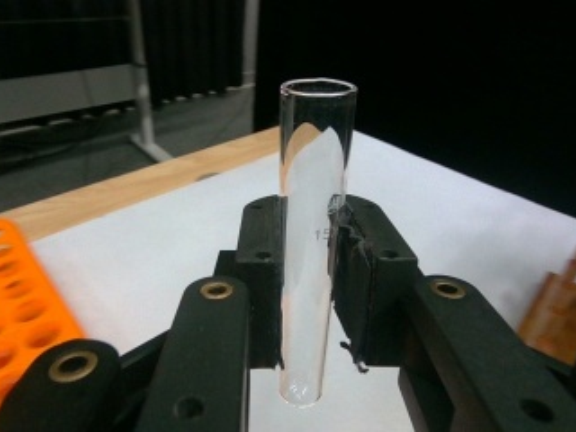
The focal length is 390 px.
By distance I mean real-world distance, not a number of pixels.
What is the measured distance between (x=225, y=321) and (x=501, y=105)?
970mm

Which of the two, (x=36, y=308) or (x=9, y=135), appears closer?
(x=36, y=308)

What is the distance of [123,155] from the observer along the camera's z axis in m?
1.766

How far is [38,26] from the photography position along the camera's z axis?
1549 mm

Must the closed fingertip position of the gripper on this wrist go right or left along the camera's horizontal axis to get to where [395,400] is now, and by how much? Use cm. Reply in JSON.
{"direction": "right", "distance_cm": 6.3}

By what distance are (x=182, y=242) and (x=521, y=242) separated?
345mm

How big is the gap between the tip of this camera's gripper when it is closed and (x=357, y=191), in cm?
36.5

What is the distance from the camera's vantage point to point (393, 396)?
253 millimetres

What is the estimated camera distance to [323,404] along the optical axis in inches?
9.58

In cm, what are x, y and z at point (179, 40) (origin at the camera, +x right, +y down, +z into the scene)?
(-61.1, -98.4, 216.1)

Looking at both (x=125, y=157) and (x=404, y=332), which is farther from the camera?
(x=125, y=157)

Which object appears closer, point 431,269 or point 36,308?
point 36,308

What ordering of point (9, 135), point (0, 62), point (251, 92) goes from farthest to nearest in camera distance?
point (251, 92), point (9, 135), point (0, 62)

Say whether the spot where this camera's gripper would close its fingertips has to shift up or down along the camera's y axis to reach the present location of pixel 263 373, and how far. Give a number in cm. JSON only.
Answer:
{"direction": "down", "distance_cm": 9.6}

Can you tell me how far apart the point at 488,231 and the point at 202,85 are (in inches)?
89.91

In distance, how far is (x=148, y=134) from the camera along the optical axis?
1766mm

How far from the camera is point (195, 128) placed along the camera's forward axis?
208.8cm

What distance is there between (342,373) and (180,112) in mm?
2219

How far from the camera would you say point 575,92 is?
2.515ft

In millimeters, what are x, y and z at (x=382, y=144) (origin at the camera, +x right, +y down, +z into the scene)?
(140, -106, 589)

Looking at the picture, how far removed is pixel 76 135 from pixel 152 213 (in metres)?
1.791

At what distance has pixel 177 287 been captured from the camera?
31.0cm

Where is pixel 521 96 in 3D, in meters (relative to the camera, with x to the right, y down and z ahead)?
(0.487, -0.251, 0.834)

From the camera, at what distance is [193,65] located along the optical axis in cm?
230.3

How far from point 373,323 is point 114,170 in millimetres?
1771

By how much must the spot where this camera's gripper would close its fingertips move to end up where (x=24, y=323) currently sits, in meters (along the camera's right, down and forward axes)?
(-0.153, 0.052, 0.098)

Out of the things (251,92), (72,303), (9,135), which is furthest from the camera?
(251,92)
